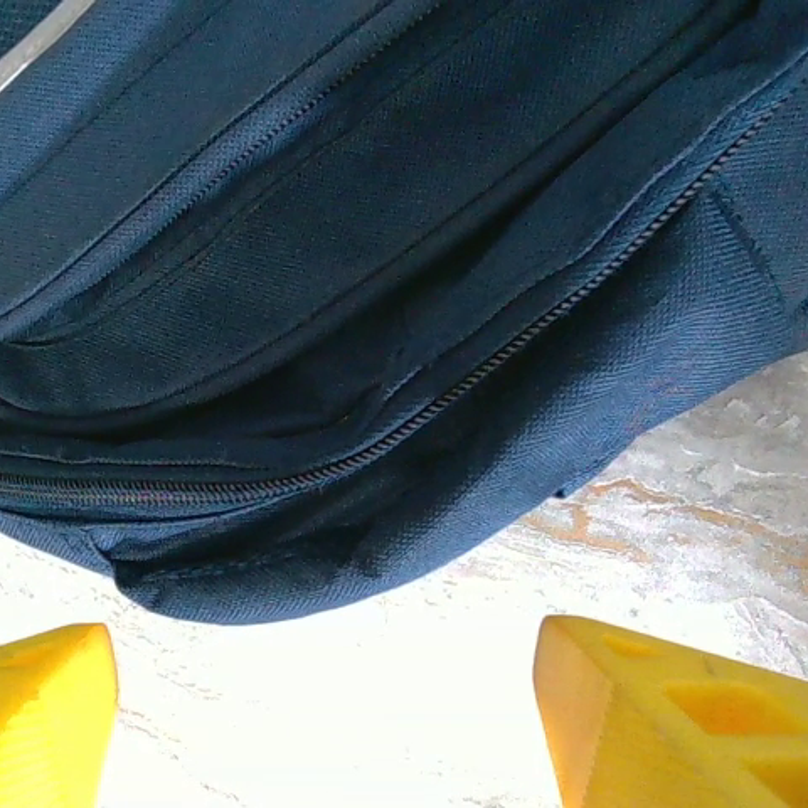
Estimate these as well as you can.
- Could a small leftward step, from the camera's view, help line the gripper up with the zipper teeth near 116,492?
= yes
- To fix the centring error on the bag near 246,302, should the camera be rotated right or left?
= left
